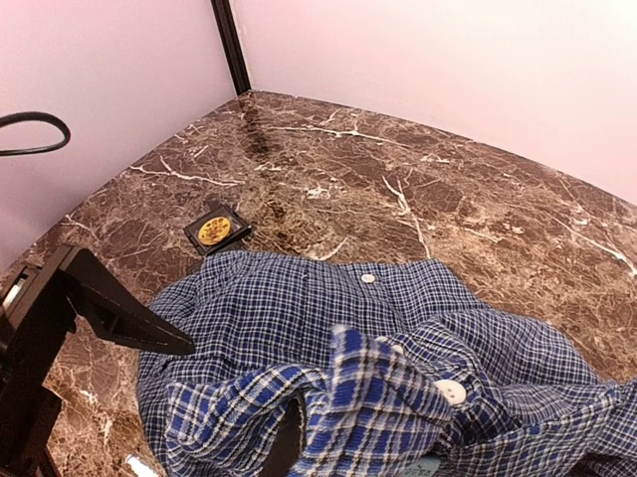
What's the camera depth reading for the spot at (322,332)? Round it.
Roughly 10 inches from the viewpoint.
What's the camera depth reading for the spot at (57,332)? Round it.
Roughly 6 inches from the viewpoint.
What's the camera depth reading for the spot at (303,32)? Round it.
Roughly 23 inches from the viewpoint.
